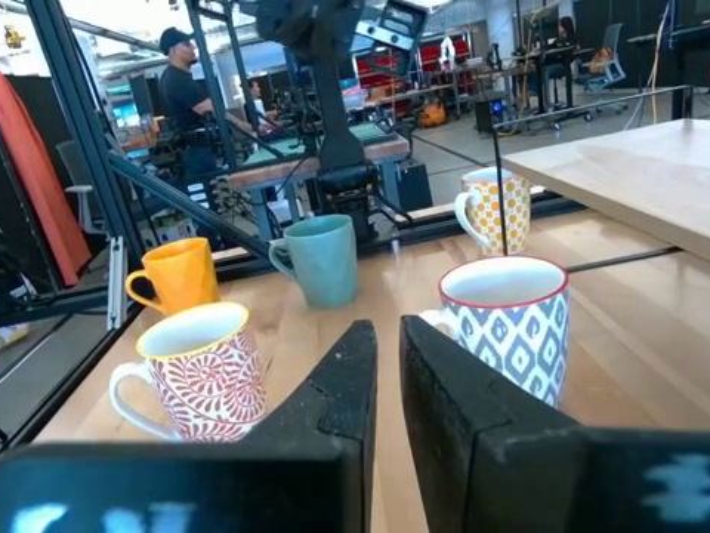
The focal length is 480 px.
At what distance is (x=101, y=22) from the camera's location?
159.33 inches

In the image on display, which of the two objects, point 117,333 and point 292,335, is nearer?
point 292,335

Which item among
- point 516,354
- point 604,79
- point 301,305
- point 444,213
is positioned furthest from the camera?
point 604,79

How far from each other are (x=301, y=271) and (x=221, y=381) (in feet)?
0.897

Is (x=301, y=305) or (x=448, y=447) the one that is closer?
(x=448, y=447)

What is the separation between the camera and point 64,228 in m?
3.822

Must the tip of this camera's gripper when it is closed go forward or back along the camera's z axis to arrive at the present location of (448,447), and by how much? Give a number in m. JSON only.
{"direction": "back", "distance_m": 0.036}

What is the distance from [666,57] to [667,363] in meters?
4.467

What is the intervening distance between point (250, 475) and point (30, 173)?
4355 mm

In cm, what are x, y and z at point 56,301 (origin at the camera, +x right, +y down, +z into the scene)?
(-50.4, 5.9, 79.2)

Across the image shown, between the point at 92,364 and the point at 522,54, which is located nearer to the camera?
the point at 92,364

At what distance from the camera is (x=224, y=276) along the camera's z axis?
2.531 ft

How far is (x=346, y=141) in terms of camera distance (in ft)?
2.368

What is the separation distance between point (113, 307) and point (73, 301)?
5.58 inches

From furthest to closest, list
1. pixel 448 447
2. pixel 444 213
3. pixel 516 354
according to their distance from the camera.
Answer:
pixel 444 213 → pixel 516 354 → pixel 448 447

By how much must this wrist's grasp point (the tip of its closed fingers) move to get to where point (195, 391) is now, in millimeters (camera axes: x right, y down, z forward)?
(-116, 67, 218)

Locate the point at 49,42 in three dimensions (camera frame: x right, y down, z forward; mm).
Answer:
(-420, -308, 642)

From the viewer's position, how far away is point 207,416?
0.337 meters

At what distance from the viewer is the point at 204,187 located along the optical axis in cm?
222.7

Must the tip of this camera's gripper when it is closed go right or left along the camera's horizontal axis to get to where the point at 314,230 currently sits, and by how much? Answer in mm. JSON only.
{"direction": "left", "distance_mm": 60}

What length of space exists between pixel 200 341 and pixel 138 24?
15.148 feet

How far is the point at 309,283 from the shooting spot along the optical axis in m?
0.594

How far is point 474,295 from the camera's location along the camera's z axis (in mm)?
343

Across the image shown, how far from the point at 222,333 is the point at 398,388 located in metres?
0.156

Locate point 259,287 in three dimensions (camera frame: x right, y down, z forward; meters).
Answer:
(-0.142, 0.032, 0.711)

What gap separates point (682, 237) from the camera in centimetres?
25.2

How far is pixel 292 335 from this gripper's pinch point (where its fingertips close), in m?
0.452
